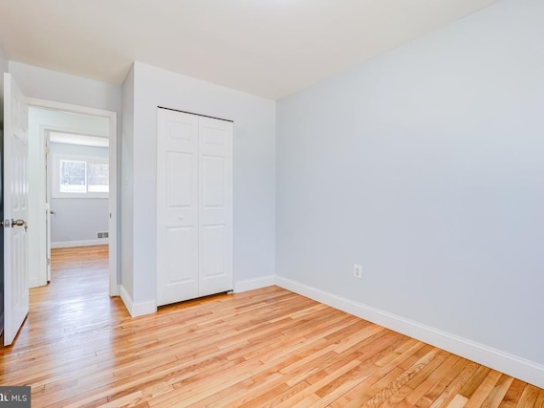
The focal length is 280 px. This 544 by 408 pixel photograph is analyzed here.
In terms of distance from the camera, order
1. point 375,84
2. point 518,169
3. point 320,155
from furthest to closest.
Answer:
point 320,155 → point 375,84 → point 518,169

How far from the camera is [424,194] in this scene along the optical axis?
226 centimetres

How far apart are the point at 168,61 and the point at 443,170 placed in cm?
257

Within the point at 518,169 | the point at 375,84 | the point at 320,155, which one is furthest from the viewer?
the point at 320,155

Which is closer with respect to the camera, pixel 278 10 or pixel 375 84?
pixel 278 10

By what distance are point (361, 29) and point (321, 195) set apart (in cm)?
157

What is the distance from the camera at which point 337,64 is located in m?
2.71

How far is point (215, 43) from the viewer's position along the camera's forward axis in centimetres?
236

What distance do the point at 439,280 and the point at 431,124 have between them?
1.21m

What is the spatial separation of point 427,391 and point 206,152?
2.79 metres

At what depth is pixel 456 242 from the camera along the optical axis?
2086 mm

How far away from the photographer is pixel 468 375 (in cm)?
182

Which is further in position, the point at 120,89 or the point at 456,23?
the point at 120,89

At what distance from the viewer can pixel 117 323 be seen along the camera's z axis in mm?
2540

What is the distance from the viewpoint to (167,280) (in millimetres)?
2918

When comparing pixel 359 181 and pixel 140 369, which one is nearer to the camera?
pixel 140 369

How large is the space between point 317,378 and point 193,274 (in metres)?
1.78

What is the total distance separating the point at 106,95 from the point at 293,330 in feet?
10.4

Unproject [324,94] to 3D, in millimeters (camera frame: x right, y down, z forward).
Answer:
(569, -1192, 3067)

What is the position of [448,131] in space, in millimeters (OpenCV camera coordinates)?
(1318, -543, 2116)

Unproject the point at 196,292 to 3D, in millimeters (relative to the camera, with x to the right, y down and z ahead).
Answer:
(-837, 983, 3127)

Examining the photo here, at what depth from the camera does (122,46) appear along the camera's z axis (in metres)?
2.40

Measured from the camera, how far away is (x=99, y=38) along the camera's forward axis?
2285 millimetres
